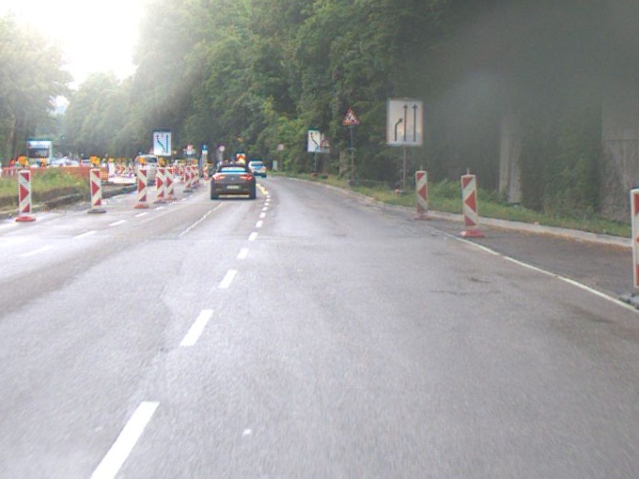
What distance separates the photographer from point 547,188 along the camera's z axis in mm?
50705

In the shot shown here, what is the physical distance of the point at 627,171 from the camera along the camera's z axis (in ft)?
120

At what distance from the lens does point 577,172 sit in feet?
152

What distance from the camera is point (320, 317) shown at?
50.5 ft

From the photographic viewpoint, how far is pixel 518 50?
63078 mm

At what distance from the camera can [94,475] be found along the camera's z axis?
24.8 feet

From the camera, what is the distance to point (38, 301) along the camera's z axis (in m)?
17.1

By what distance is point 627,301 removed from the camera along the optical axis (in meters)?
17.3

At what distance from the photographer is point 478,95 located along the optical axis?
229ft
